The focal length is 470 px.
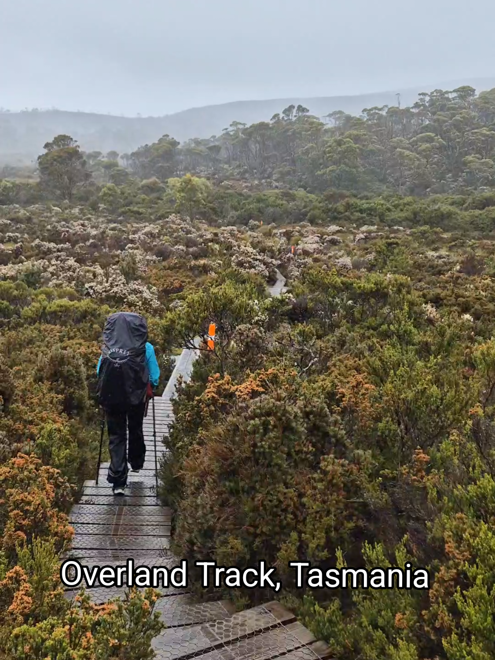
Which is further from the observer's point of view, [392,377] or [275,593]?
[392,377]

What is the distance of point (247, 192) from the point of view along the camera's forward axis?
2109 inches

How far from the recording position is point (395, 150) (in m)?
63.6

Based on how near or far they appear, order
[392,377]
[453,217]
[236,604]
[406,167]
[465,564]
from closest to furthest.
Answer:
[465,564]
[236,604]
[392,377]
[453,217]
[406,167]

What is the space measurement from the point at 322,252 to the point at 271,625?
2029 cm

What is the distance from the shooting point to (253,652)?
250 centimetres

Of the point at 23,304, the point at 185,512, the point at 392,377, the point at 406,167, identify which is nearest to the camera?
the point at 185,512

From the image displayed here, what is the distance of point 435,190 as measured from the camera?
53.4 m

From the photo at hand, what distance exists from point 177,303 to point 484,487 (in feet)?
34.6

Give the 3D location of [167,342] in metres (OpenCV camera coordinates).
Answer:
(-1.29, 0.20, 7.64)

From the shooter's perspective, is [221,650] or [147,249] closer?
[221,650]

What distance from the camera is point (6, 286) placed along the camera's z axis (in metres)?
11.5

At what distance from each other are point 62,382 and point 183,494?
295 cm

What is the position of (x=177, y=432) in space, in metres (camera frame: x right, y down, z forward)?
(-0.76, 1.12, 5.14)

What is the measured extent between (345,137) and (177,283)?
2392 inches

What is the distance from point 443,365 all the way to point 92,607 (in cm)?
462

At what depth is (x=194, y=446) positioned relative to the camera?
4324 millimetres

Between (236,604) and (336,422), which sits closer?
(236,604)

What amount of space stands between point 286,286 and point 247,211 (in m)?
24.0

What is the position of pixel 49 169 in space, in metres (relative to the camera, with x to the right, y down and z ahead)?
(-20.51, -16.67, 48.94)

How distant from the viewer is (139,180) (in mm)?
69812

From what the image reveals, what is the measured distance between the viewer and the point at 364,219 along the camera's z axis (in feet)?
110

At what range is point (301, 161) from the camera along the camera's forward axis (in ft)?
225
